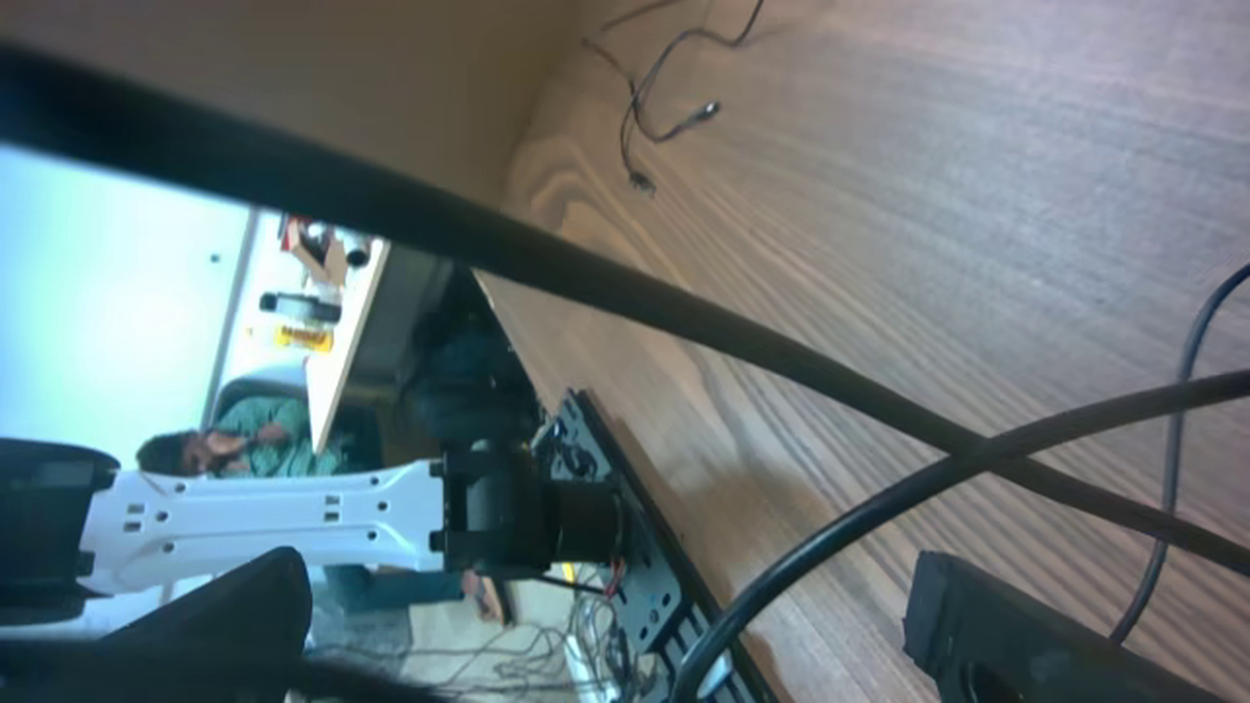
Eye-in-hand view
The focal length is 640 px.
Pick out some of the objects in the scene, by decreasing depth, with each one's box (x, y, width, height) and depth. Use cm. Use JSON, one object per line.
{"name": "yellow container", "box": [273, 324, 61, 29], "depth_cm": 219.7}
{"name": "black office chair", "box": [402, 268, 141, 181], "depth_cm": 216.0}
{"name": "brown cardboard box", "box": [283, 217, 65, 70], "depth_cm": 206.6}
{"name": "thin black cable", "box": [582, 0, 182, 195], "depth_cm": 63.1}
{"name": "thin black cable", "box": [1109, 266, 141, 378], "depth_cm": 24.6}

